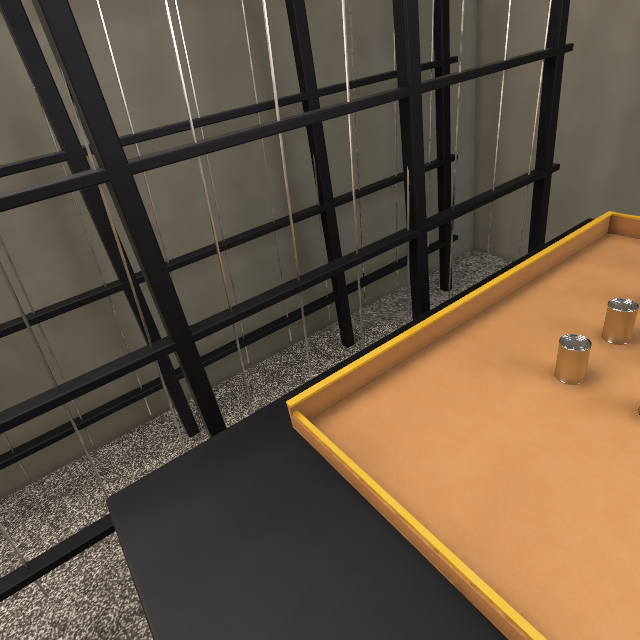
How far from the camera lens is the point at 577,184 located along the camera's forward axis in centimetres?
264.1

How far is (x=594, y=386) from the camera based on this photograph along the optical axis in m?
1.095

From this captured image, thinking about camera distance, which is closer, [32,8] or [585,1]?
[32,8]

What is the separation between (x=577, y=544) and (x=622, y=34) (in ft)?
8.080

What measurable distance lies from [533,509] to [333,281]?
1.720 meters

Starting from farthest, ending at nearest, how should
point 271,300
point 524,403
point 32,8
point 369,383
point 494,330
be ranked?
point 32,8, point 271,300, point 494,330, point 369,383, point 524,403

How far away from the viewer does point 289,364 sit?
2.605 meters

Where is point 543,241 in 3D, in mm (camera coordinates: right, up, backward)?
(1150, 404, -2318)

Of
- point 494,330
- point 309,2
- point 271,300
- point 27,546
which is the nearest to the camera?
point 494,330

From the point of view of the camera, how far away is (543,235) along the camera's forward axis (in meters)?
2.297

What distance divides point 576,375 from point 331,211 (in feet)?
4.714

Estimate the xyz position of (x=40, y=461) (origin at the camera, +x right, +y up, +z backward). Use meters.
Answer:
(-1.315, -0.666, -2.119)

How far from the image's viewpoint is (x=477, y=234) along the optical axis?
133.54 inches

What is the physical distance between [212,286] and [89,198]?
2.652ft

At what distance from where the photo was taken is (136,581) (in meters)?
0.865

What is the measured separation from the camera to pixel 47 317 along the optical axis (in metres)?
1.656

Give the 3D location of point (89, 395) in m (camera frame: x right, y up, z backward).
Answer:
(-1.097, -0.359, -2.145)

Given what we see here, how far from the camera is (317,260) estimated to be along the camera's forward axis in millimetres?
2654

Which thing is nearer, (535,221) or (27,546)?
(27,546)

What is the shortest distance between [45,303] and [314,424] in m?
1.413

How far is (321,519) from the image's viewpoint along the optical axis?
2.996 ft

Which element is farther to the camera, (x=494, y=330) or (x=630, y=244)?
(x=630, y=244)

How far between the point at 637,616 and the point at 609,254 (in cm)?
129.6
